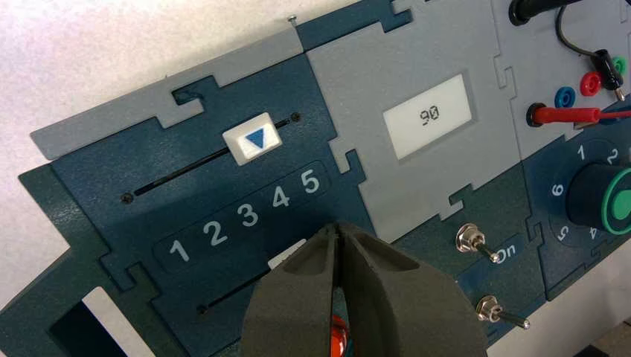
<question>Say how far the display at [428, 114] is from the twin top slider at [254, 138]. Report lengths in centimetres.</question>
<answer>That's roughly 9.0 centimetres.</answer>
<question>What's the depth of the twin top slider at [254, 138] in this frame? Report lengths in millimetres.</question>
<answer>I'd say 115 millimetres.</answer>
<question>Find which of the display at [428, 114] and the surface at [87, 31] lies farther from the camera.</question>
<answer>The display at [428, 114] sits farther back.</answer>
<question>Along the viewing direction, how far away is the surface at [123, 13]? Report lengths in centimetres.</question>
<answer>About 11.6 centimetres from the camera.</answer>
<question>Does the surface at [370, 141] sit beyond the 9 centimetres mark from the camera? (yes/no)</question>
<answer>Yes.</answer>
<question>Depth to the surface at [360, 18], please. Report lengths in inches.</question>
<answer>I'd say 5.4 inches.</answer>
